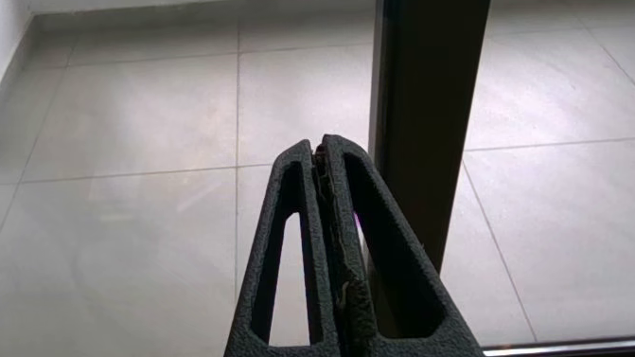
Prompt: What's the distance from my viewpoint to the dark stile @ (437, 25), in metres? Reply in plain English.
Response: The dark stile @ (437, 25) sits about 0.61 meters away.

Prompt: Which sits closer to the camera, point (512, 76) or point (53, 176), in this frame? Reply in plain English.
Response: Point (53, 176) is nearer the lens.

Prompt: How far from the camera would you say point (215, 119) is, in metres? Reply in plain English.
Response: Close to 1.96 meters.

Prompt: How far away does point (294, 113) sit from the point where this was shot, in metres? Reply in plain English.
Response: It's about 2.01 meters away.

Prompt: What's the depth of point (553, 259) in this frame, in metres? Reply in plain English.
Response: I'd say 1.59 meters.

